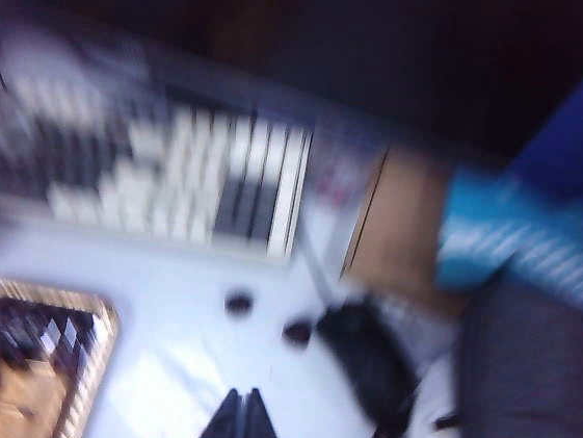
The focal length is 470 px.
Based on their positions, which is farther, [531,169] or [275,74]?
[531,169]

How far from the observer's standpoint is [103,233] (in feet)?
1.576

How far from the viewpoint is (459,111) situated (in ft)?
1.091

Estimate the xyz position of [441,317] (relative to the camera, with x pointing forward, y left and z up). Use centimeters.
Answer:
(49.9, -15.7, -10.3)

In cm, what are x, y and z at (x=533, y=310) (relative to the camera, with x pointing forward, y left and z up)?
(40.0, -20.3, -7.7)

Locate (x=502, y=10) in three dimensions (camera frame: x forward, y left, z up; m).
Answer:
(0.263, -0.117, 0.115)

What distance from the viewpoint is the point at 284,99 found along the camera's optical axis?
1.243ft

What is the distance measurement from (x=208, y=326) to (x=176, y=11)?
11.38 inches

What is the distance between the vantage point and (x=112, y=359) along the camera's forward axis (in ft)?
1.465

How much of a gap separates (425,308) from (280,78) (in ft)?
0.934

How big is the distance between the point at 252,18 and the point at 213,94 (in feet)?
0.749

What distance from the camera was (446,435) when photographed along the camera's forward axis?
0.386m

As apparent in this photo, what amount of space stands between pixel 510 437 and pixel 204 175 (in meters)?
0.364

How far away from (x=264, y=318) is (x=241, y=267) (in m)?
0.061

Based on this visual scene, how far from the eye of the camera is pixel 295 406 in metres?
0.446

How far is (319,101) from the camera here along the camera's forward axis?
14.52 inches

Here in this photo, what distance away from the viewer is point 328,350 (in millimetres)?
474

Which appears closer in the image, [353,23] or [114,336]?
[353,23]

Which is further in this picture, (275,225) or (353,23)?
(275,225)

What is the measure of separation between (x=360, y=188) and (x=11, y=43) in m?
0.479

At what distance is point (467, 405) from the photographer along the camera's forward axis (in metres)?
0.373
